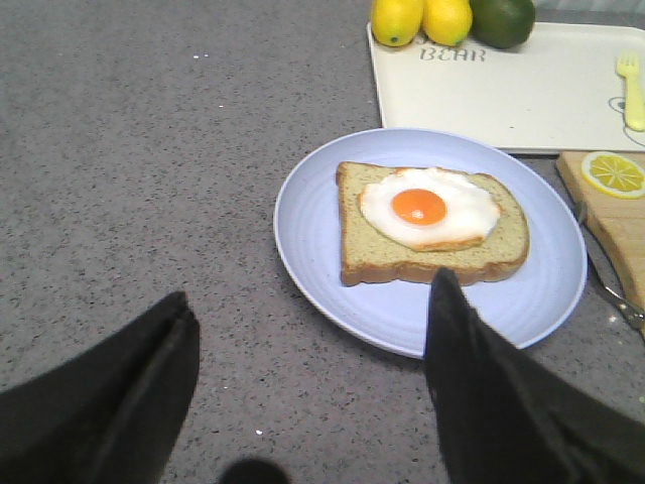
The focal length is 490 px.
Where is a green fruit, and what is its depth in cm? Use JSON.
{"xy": [502, 22], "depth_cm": 57.6}
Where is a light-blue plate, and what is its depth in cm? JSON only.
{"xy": [525, 307], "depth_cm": 34.8}
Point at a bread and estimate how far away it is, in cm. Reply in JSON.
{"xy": [373, 257], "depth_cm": 34.7}
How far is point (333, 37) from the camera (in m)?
0.616
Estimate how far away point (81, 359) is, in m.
0.081
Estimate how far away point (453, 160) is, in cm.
43.6
